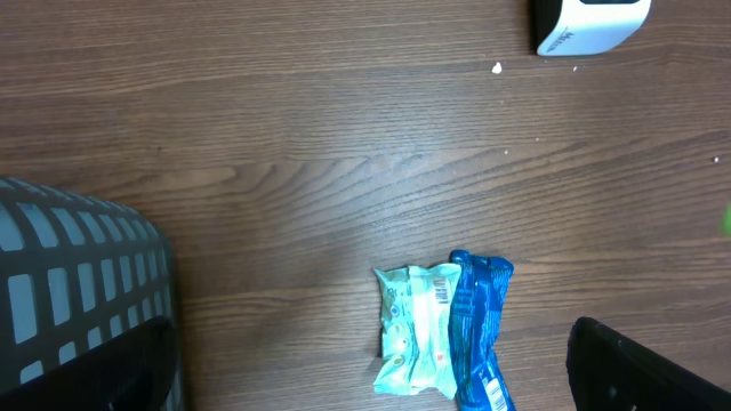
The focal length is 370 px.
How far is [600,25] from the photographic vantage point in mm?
345

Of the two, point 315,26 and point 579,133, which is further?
point 579,133

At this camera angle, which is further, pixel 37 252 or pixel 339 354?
pixel 339 354

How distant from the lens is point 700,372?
41.0 centimetres

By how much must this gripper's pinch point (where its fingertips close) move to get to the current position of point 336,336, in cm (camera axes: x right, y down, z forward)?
(-3.0, 9.6, 27.6)

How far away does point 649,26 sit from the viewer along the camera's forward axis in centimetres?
41.1

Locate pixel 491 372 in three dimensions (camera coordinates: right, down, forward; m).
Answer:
(0.119, 0.159, 0.353)

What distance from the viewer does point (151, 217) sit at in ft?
1.167

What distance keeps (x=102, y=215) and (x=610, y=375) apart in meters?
0.274

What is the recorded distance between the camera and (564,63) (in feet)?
1.312

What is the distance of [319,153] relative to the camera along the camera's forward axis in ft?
1.222

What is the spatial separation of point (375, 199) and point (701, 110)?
0.387 m

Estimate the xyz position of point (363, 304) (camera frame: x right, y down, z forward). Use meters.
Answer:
(-0.004, 0.098, 0.374)

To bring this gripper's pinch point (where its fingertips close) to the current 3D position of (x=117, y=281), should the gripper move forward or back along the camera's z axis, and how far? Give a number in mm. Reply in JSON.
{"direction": "forward", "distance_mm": 126}

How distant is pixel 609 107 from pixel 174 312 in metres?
0.489

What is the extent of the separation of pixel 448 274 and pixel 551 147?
0.584 ft

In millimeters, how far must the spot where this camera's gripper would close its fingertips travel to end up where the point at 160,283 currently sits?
264

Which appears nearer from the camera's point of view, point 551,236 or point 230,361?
point 230,361

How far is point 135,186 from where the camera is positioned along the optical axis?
355 millimetres

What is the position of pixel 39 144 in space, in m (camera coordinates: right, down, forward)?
(-0.310, -0.059, 0.347)

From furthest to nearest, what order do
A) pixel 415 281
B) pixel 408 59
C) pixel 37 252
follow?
1. pixel 408 59
2. pixel 415 281
3. pixel 37 252

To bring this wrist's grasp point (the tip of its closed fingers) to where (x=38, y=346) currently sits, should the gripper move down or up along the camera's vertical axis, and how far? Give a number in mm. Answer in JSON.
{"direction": "down", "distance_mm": 24}

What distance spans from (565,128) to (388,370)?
0.312 m

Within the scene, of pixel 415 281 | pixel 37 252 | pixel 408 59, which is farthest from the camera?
pixel 408 59

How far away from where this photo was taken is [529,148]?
15.53 inches

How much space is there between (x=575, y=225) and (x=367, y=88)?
0.872 ft

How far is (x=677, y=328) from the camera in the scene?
40.9cm
